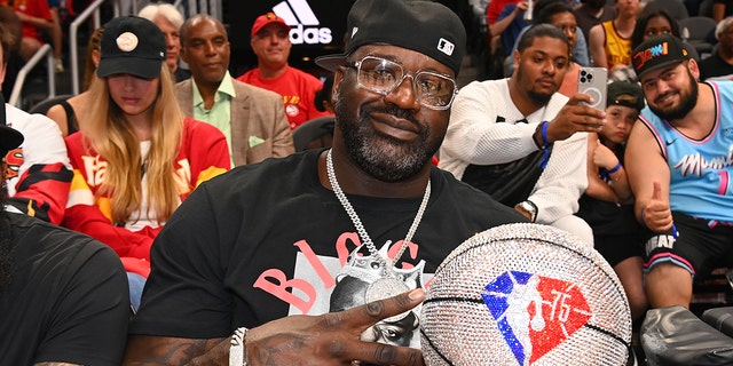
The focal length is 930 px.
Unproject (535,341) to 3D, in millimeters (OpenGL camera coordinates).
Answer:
(290, -273, -1607)

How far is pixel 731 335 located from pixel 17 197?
111 inches

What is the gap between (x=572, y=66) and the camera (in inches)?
257

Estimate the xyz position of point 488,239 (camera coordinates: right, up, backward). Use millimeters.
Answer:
(235, -109, -1800)

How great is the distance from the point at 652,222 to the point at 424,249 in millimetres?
2818

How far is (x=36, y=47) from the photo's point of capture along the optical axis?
895cm

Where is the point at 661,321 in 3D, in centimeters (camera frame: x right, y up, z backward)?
(120, -57, -382)

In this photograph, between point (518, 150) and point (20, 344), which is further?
point (518, 150)

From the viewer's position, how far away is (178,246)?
7.30 ft

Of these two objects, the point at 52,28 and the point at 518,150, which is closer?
the point at 518,150

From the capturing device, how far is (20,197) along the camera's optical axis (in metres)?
3.85

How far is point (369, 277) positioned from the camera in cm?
221

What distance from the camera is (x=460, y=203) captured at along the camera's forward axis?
248 centimetres

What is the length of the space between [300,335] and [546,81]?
11.1 ft

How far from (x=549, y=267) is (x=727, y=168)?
3.75 meters

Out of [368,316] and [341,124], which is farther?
[341,124]

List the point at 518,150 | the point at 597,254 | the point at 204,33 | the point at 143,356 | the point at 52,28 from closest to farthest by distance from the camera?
the point at 597,254, the point at 143,356, the point at 518,150, the point at 204,33, the point at 52,28

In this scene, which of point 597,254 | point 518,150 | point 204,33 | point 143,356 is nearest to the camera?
point 597,254

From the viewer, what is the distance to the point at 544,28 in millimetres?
5305

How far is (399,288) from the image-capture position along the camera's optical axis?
85.9 inches

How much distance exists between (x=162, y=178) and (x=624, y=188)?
256cm

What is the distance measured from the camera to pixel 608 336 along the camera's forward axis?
1.69 m

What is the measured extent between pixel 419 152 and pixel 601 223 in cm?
307
